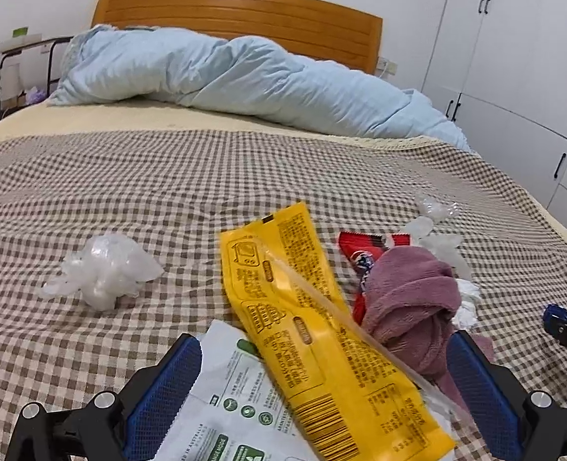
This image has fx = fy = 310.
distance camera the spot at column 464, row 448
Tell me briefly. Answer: The distance between the lens and the spot at column 464, row 448 is 133 mm.
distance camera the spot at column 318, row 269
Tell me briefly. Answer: The distance between the lens and the spot at column 318, row 269 is 216 mm.
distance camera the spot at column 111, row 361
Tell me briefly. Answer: The distance between the lens and the spot at column 111, row 361 is 155 mm.
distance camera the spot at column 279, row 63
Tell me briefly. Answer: The distance between the lens and the spot at column 279, row 63 is 698 mm.
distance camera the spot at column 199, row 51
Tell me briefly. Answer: The distance between the lens and the spot at column 199, row 51 is 785 mm.
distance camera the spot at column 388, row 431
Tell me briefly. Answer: The distance between the lens and the spot at column 388, row 431 is 125 mm.
